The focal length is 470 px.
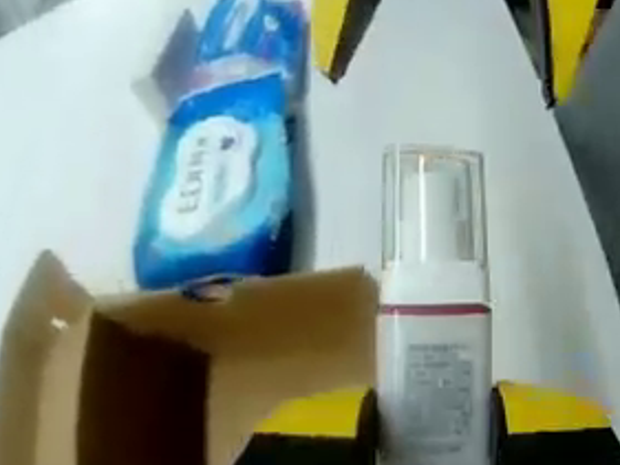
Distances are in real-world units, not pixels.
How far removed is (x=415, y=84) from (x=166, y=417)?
0.315 metres

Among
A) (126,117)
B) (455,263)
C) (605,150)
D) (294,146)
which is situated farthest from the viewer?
(126,117)

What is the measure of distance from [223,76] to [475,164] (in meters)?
0.315

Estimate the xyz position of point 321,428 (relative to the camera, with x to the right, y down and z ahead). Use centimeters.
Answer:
(0.0, 4.1, 9.2)

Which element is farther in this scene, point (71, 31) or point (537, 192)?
point (71, 31)

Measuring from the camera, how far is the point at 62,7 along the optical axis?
788 mm

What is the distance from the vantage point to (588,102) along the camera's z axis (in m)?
0.287

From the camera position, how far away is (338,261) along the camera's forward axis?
30.6 centimetres

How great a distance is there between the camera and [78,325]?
0.247 m

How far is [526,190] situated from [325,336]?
16.5 cm

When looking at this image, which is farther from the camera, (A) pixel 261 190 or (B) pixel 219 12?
(B) pixel 219 12

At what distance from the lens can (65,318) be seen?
0.881 ft

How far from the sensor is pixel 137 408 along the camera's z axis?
241mm

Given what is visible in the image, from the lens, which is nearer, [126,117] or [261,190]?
[261,190]

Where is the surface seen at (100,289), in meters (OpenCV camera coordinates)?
(-0.176, 0.050, 0.357)

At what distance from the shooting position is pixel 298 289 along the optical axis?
0.670 ft

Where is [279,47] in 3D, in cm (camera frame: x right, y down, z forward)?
(-3.3, -16.2, 39.3)

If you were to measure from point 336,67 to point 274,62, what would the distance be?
0.278 meters

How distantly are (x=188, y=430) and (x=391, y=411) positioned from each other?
210mm

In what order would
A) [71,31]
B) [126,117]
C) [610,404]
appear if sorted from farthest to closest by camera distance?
[71,31] → [126,117] → [610,404]

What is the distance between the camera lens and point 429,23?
16.20 inches

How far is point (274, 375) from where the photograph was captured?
27.5 cm

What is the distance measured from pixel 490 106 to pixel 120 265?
325mm
